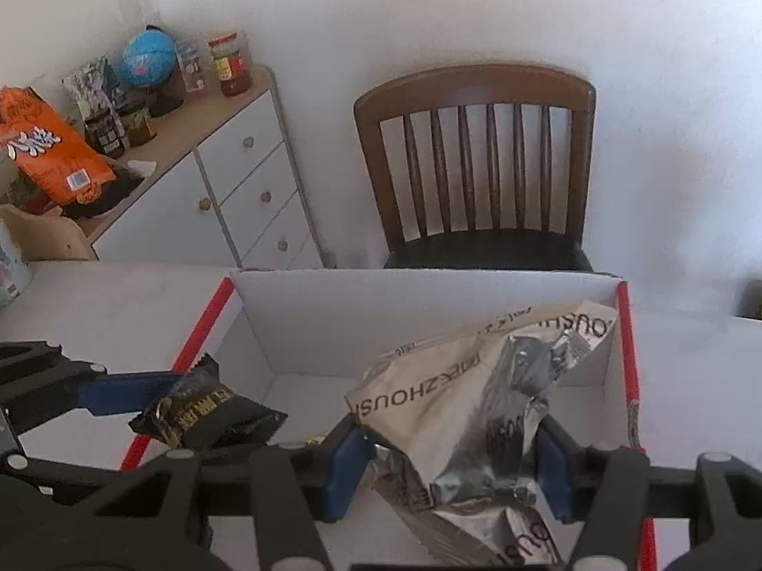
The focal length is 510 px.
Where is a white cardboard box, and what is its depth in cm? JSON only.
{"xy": [435, 309], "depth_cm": 33.9}
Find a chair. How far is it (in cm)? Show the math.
Pixel: (477, 158)
Edges: (366, 165), (589, 167)
Apparent span = √((589 - 366)² + (167 - 165)²) = 223 px
Actual span ≈ 42.9 cm
Depth = focal length · actual span / apparent span = 510 · 42.9 / 223 = 98.1 cm
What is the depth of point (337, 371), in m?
0.40
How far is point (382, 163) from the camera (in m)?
0.96
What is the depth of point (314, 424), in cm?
37.3
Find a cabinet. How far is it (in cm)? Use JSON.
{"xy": [222, 185], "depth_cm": 88.8}
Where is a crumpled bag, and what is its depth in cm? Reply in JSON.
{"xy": [477, 412], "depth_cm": 11.8}
